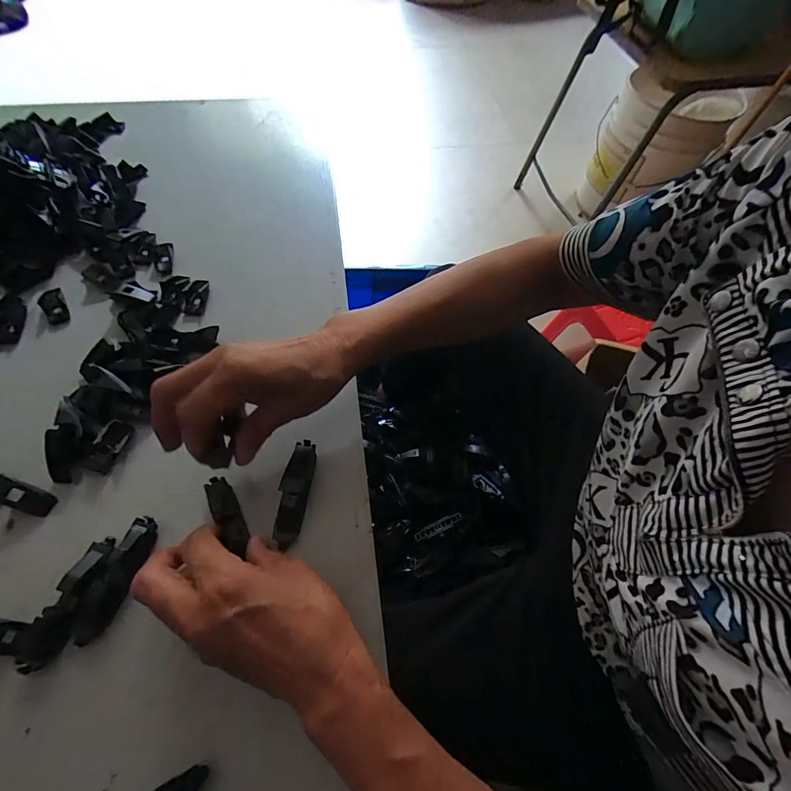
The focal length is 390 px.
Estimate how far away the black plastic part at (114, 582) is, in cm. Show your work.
Edges: (151, 517), (75, 646)
True span ≈ 10.3 cm
Span in pixels = √((151 - 75)² + (646 - 517)²) = 150 px
Distance = focal length · true span / span in pixels = 390 · 10.3 / 150 = 26.8 cm
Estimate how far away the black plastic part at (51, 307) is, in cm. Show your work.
Edges: (47, 290), (61, 326)
True span ≈ 3.7 cm
Span in pixels = √((61 - 47)² + (326 - 290)²) = 39 px
Distance = focal length · true span / span in pixels = 390 · 3.7 / 39 = 37.0 cm
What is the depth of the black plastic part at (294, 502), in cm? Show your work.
Edges: (307, 440), (280, 552)
True span ≈ 8.9 cm
Span in pixels = √((307 - 280)² + (552 - 440)²) = 115 px
Distance = focal length · true span / span in pixels = 390 · 8.9 / 115 = 30.2 cm
